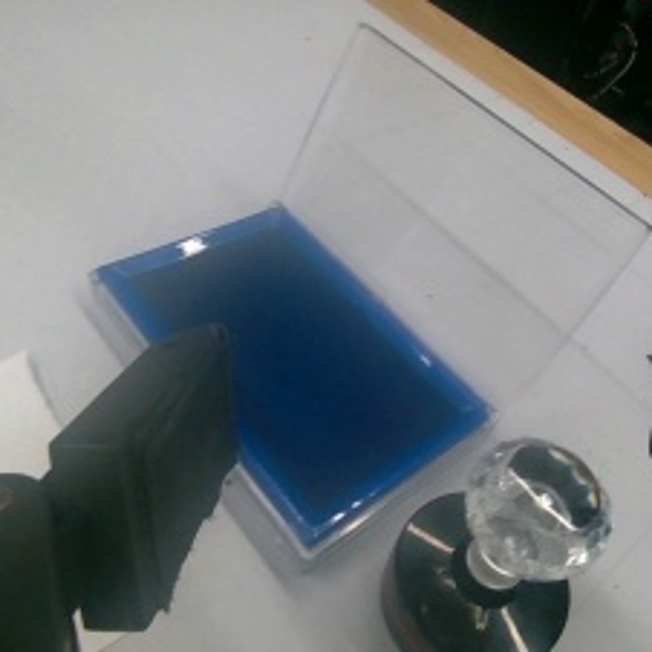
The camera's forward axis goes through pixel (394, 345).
Give the 3D coordinates of the faceted crystal knob relative to the camera origin, in centimetres, with the axis convention x right, y up, z forward. (3.2, -3.4, 14.0)
